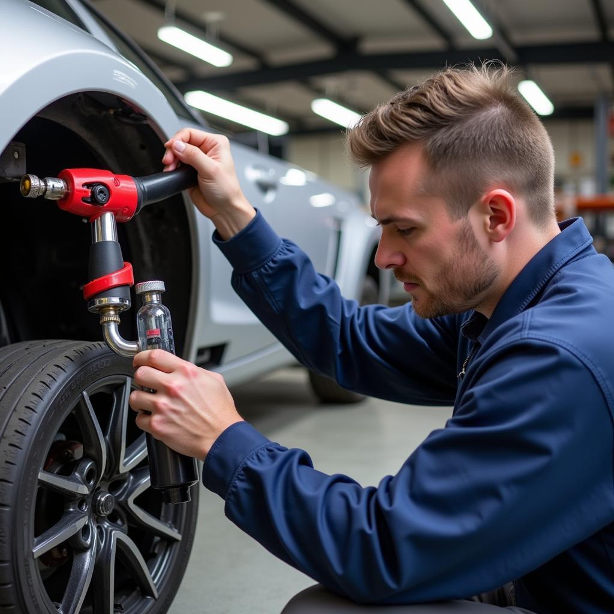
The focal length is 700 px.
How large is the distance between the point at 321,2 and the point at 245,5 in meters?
1.07

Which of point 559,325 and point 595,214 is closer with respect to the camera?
point 559,325

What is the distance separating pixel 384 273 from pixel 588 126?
48.7 feet

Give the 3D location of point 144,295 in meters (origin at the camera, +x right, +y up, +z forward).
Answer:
(-0.23, 0.02, 1.01)

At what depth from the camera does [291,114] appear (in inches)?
709

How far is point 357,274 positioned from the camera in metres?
3.01

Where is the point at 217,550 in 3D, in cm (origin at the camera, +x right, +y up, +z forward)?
(-23, -63, 182)

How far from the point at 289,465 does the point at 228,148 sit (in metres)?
0.71

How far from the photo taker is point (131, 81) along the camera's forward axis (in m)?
1.17

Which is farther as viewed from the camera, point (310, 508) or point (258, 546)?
point (258, 546)

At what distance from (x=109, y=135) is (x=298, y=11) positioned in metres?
9.58

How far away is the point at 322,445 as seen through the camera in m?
2.74

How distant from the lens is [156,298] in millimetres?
1007

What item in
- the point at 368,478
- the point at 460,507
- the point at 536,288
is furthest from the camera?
the point at 368,478

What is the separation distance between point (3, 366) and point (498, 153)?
2.57ft

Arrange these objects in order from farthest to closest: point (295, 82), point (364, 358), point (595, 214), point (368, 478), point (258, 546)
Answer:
point (295, 82), point (595, 214), point (368, 478), point (258, 546), point (364, 358)

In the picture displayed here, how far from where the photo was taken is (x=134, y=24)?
1020cm

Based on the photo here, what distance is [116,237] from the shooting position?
107cm

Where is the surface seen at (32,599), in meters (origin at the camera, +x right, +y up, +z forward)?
(-0.37, -0.39, 0.95)

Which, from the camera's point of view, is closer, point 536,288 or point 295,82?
point 536,288

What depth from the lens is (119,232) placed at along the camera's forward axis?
143 centimetres

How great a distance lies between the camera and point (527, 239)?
1.03 metres

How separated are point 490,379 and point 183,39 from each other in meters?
7.95
